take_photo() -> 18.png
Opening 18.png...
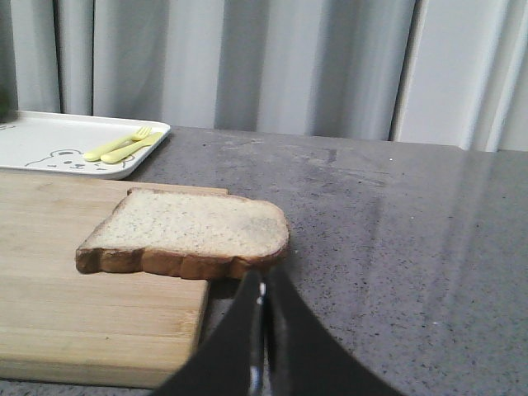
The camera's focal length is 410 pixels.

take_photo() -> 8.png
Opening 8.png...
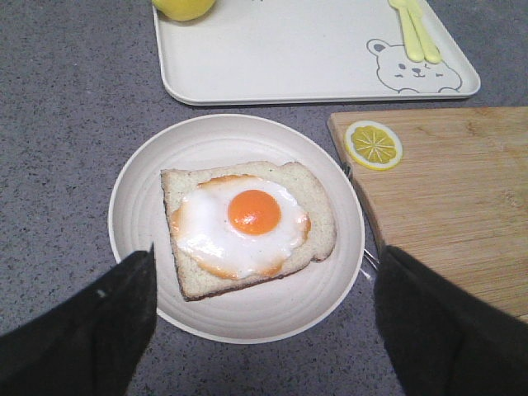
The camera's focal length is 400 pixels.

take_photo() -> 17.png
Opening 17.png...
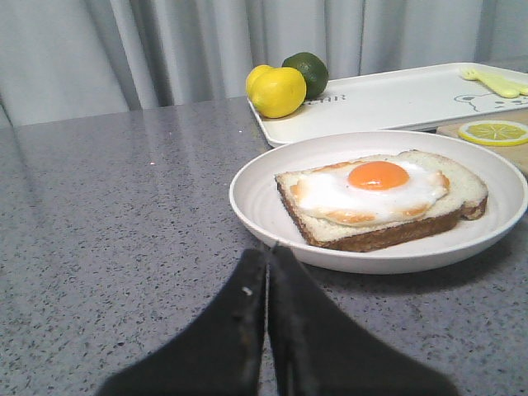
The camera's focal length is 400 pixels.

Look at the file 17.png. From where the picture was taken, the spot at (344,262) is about 21 centimetres away.
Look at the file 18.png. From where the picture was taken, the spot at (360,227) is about 40 centimetres away.
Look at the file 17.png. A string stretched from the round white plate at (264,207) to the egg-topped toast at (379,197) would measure 9 centimetres.
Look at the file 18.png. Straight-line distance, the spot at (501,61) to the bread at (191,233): 63 centimetres.
